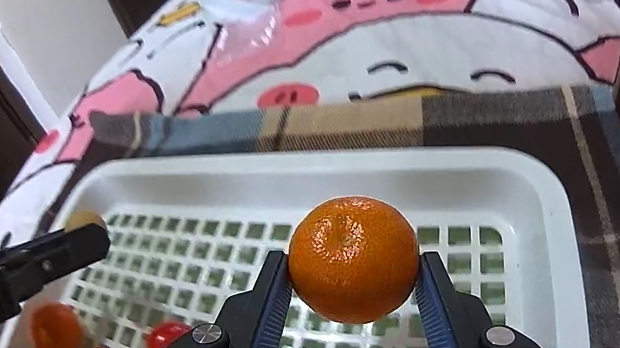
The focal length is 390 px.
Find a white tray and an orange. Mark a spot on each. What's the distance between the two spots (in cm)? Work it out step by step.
White tray: at (193, 226), depth: about 22.2 cm
Orange: at (353, 251), depth: about 10.5 cm
Offset in the image plane: about 9.8 cm
Depth offset = 22.2 - 10.5 = 11.7 cm
Total distance = sqrt(offset in the image plane^2 + depth offset^2) = sqrt(9.8^2 + 11.7^2) = 15.3 cm
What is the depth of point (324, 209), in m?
0.12
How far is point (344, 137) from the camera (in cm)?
26.1
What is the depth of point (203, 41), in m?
0.45
